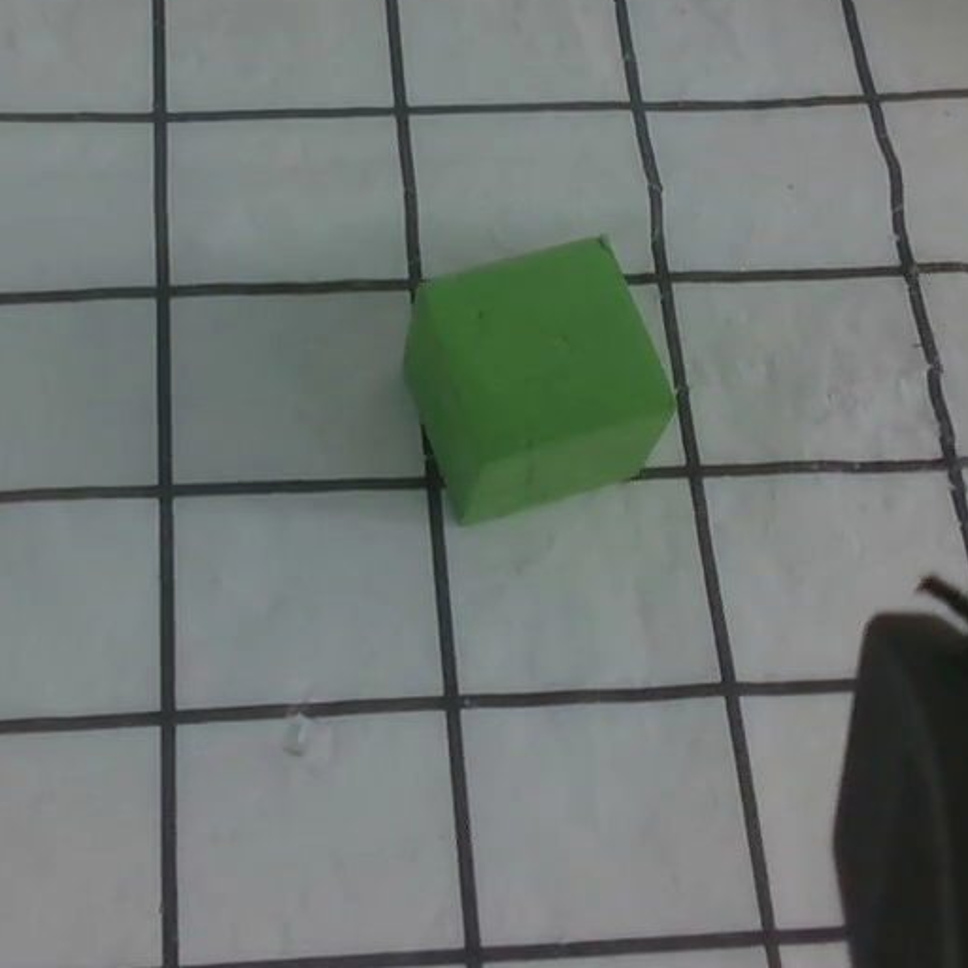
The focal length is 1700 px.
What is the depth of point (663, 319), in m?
0.333
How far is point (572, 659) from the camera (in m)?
0.301
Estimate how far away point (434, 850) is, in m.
0.285
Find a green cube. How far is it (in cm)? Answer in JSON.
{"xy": [533, 370], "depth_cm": 28.5}
